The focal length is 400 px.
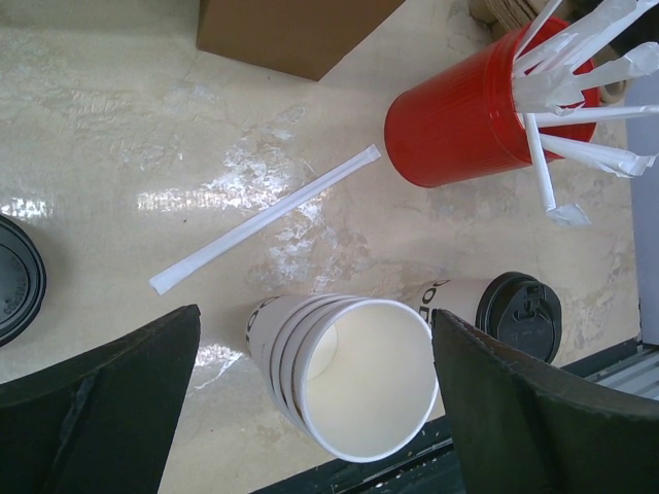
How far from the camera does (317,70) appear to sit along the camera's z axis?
0.35 metres

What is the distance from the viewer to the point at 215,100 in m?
0.34

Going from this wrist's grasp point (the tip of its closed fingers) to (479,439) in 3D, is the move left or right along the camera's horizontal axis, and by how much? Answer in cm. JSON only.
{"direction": "right", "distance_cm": 4.4}

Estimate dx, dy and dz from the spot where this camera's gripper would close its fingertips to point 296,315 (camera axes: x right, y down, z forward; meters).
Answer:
(-0.016, 0.015, 0.094)

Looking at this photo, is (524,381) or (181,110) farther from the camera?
(181,110)

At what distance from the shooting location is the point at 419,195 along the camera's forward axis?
0.43m

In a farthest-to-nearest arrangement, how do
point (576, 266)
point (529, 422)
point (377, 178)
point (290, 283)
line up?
1. point (576, 266)
2. point (377, 178)
3. point (290, 283)
4. point (529, 422)

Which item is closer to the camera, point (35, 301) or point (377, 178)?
point (35, 301)

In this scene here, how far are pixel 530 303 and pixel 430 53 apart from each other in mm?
286

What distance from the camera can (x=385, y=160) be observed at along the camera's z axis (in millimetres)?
410

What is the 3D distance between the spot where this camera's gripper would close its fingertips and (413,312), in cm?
9.6

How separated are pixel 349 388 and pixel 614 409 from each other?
0.24m

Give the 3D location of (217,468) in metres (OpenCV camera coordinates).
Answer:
(-0.100, 0.184, 0.335)

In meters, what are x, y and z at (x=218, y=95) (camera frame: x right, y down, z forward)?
(-0.099, -0.131, 0.336)

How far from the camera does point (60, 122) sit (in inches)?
11.27

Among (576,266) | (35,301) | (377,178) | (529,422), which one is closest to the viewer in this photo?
(529,422)

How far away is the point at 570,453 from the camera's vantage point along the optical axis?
0.06 meters

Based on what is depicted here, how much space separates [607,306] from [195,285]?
0.58 m

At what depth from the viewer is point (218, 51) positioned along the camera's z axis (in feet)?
1.08

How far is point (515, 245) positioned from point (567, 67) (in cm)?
31.0

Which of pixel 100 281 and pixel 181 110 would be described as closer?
pixel 100 281

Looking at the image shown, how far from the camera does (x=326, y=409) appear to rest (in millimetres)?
269

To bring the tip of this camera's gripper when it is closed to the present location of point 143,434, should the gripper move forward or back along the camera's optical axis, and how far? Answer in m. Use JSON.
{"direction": "back", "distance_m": 0.045}

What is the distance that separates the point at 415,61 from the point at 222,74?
20.9 centimetres

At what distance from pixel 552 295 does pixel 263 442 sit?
281mm

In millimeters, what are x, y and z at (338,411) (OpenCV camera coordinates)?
(1, 106, 264)

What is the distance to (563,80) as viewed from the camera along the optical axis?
8.65 inches
